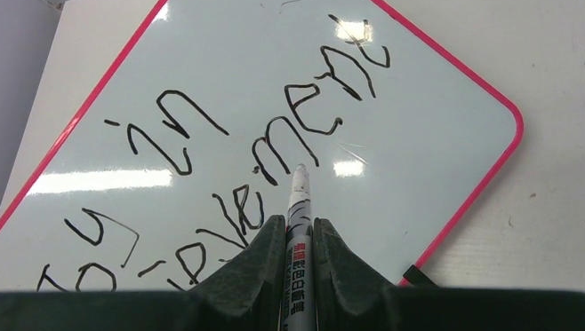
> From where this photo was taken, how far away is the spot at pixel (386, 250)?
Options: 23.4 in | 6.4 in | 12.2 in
12.2 in
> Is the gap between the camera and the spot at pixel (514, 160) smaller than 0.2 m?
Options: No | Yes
No
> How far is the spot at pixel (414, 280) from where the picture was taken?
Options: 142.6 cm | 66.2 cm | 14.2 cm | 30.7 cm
30.7 cm
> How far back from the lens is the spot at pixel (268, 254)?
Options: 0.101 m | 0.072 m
0.101 m
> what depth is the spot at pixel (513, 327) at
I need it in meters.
0.030 m
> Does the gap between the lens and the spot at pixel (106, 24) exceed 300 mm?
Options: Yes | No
Yes
